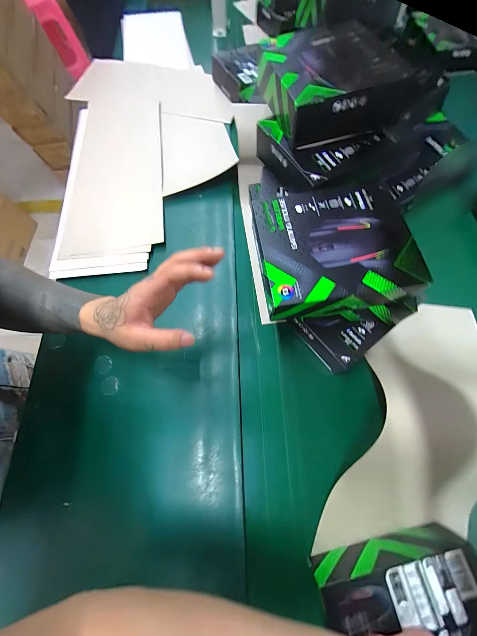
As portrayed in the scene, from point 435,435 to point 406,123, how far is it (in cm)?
50.8

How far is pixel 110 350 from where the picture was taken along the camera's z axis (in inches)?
16.06

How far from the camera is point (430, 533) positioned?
0.299 meters

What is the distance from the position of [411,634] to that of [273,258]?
1.375 feet

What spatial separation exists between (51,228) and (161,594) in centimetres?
178.0

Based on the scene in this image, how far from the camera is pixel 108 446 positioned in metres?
0.366

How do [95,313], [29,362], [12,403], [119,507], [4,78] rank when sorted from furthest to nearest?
[4,78]
[29,362]
[12,403]
[119,507]
[95,313]

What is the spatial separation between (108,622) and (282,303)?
0.314 meters

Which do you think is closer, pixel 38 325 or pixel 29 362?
pixel 38 325

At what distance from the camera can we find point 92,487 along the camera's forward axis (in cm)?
34.8

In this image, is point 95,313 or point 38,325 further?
point 38,325

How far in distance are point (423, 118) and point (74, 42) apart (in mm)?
2124

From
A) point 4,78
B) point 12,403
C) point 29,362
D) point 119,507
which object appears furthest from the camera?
point 4,78

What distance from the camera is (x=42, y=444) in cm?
35.4

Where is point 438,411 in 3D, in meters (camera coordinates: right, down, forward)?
(0.281, 0.131, 0.335)

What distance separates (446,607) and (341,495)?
0.431 ft

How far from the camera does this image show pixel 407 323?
1.350 feet

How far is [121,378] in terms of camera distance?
0.393 metres

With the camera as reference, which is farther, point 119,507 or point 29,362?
point 29,362

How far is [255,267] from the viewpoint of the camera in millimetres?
463

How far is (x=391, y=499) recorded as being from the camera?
1.110 ft

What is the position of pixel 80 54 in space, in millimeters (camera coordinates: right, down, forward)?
(-995, -1655, 1495)

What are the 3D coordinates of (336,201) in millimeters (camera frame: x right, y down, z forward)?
(129, -153, 311)
